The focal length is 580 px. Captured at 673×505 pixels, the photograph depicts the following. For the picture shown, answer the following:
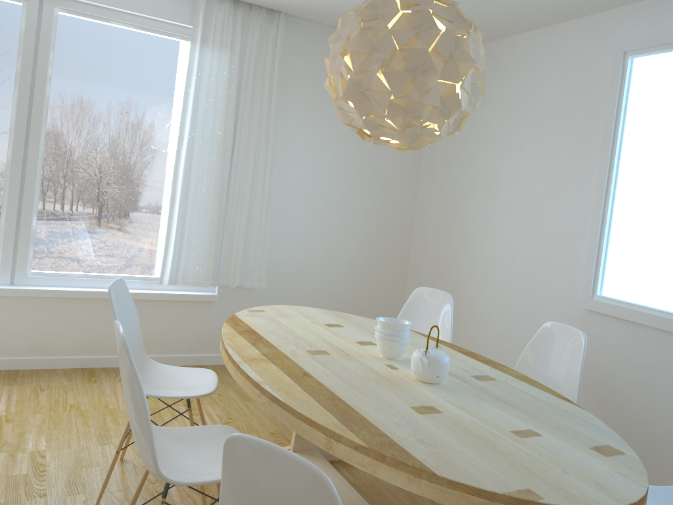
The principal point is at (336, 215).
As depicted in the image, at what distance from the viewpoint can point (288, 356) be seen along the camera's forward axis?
2.30 metres

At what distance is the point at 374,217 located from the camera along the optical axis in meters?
4.97

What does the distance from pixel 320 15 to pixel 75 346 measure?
2928 mm

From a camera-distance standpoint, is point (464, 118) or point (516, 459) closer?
point (516, 459)

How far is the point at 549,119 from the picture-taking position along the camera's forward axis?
3.87 meters

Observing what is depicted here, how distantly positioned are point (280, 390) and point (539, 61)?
309 cm

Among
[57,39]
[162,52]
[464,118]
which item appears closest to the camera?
[464,118]

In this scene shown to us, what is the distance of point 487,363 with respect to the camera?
2.56 metres

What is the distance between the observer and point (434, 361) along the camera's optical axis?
215 centimetres

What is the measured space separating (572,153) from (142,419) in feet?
9.92

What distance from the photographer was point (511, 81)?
423 cm

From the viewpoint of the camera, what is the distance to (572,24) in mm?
3781

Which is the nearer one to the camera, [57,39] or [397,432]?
[397,432]

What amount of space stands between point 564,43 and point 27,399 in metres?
3.98

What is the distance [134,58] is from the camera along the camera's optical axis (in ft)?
13.4

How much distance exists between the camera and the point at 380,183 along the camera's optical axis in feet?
16.3

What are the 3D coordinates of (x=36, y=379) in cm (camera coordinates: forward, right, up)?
(369, -190, -104)

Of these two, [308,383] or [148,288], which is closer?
[308,383]

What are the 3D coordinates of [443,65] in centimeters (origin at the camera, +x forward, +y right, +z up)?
(204, 37, 53)

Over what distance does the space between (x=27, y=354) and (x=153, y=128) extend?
5.70ft

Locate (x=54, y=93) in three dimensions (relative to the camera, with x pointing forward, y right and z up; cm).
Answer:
(388, -188, 81)

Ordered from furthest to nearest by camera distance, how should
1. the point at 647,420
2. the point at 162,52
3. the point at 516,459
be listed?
the point at 162,52
the point at 647,420
the point at 516,459

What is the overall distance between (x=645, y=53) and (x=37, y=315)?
4.08 meters
